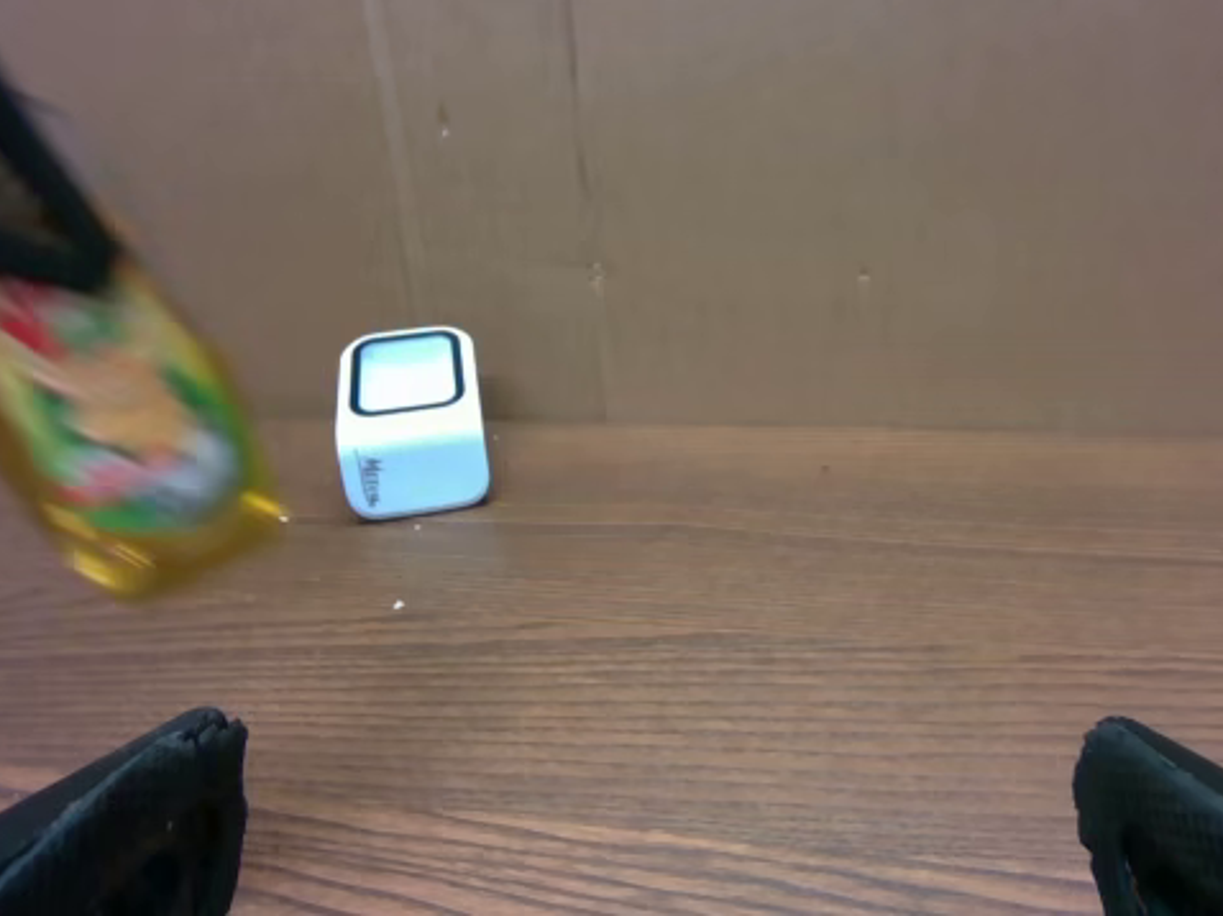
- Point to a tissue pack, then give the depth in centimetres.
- I can't see the tissue pack here.
